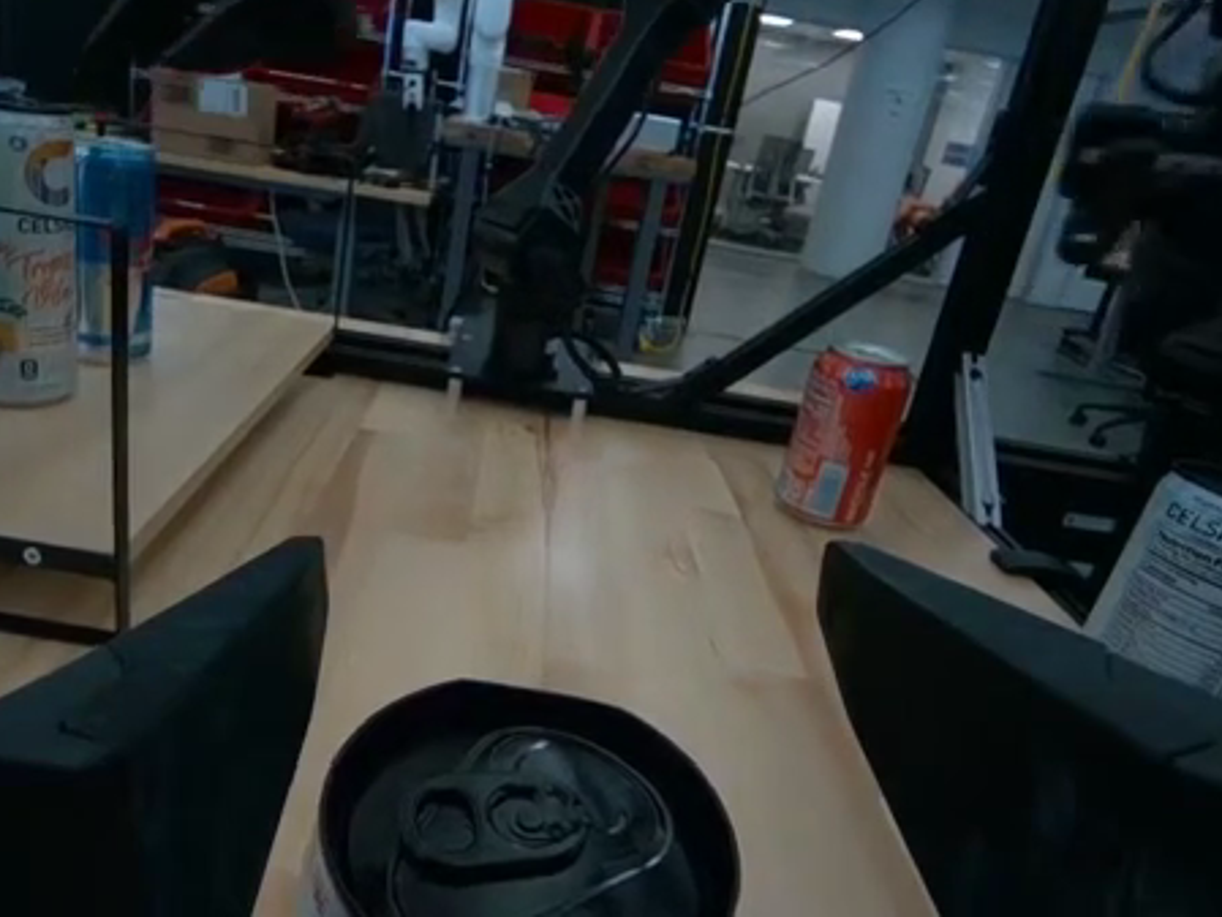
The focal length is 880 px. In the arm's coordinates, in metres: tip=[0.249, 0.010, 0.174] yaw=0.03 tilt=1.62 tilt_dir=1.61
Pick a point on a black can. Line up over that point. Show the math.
Black can: pixel (518, 806)
Spot straight below the gripper: (551, 792)
Error right in the picture ~ -0.005 m
Error up in the picture ~ -0.003 m
Picture right, in the arm's axes = (cos(yaw), sin(yaw)) = (cos(0.03), sin(0.03)) = (1.000, 0.030)
Picture up, in the arm's axes = (-sin(yaw), cos(yaw)) = (-0.030, 1.000)
Move = error right * picture right + error up * picture up = -0.005 * (1.000, 0.030) + (-0.003) * (-0.030, 1.000) = (-0.005, -0.003) m
Goal = tip + move = (0.249, 0.010) + (-0.005, -0.003) = (0.244, 0.007) m
Length of the move = sqrt((-0.005)**2 + (-0.003)**2) = 0.006 m
Already lined up (within 0.02 m)? 0.006 < 0.02, so yes
